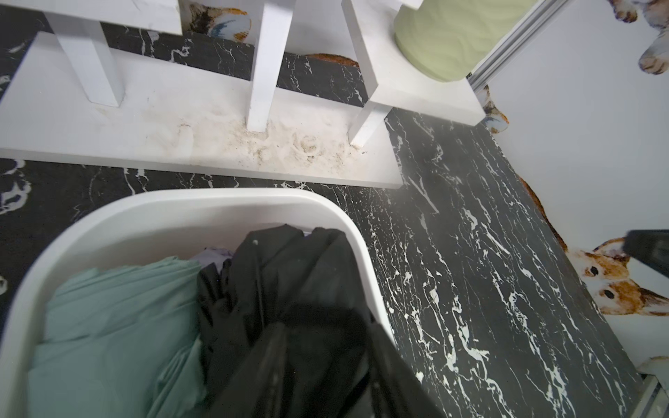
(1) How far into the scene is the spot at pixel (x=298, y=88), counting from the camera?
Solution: About 40.0 centimeters
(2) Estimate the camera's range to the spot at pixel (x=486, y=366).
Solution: About 31.5 centimeters
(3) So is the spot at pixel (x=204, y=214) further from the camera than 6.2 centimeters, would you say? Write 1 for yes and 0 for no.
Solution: 1
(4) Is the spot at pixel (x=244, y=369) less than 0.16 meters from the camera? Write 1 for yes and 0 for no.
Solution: 1
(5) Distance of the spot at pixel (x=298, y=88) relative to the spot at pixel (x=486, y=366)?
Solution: About 48.0 centimeters
